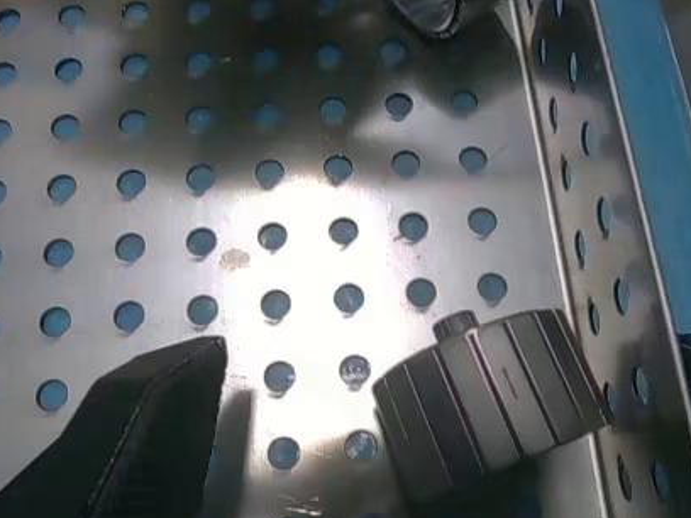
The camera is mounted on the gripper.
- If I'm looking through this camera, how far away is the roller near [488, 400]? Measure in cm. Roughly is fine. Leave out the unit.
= 11
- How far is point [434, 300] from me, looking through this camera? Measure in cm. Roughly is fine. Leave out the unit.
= 14
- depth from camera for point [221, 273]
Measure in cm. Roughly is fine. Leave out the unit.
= 14
